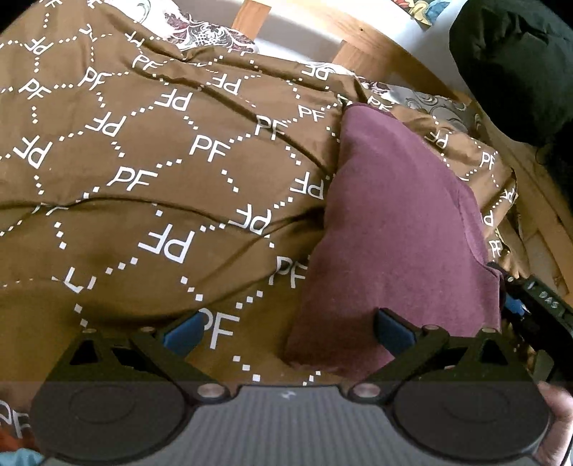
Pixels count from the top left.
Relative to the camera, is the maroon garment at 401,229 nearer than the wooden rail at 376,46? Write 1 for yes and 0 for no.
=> 1
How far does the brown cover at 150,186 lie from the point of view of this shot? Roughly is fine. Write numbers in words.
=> Seventeen centimetres
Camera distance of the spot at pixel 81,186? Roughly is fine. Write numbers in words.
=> Fourteen centimetres
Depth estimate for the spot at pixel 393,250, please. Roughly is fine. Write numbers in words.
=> Sixteen centimetres
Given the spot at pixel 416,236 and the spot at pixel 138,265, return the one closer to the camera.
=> The spot at pixel 138,265
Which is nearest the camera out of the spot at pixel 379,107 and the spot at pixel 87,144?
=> The spot at pixel 87,144
